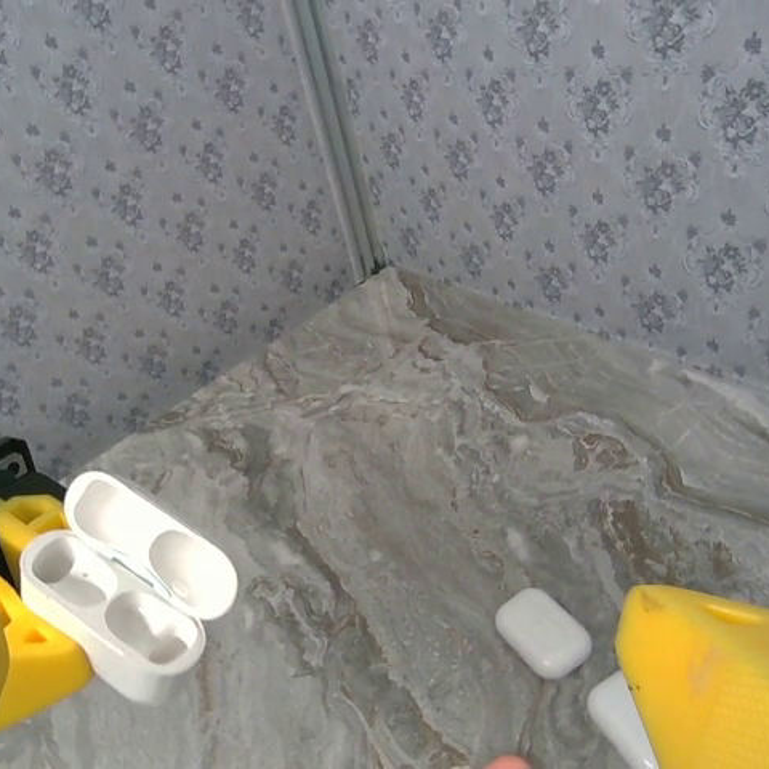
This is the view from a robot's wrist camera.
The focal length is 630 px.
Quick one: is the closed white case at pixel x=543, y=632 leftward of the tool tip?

no

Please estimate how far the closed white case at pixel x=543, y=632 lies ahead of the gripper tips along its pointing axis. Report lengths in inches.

The closed white case at pixel x=543, y=632 lies ahead of the gripper tips, along the gripper axis, by 9.1 in.

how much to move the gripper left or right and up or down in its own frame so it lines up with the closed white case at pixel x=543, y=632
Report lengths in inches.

The alignment correction needed for the closed white case at pixel x=543, y=632 in the gripper's frame is 6.2 in right and 10.1 in down.

